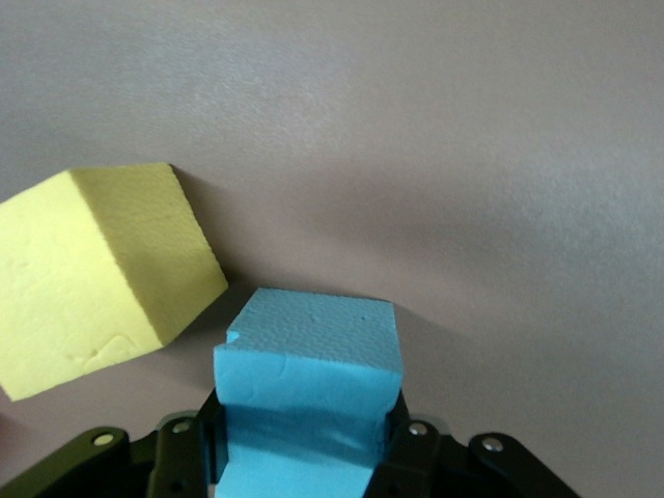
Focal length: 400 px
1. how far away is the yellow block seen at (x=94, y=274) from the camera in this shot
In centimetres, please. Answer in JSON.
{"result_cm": 12.1}
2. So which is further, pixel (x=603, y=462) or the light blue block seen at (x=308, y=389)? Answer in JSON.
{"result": "pixel (x=603, y=462)"}
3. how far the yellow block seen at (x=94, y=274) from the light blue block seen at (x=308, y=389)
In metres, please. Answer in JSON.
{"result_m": 0.074}
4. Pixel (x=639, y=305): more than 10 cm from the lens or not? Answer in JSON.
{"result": true}
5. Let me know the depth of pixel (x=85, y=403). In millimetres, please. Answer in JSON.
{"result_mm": 206}
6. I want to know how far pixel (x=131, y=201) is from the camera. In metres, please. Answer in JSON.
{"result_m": 0.136}
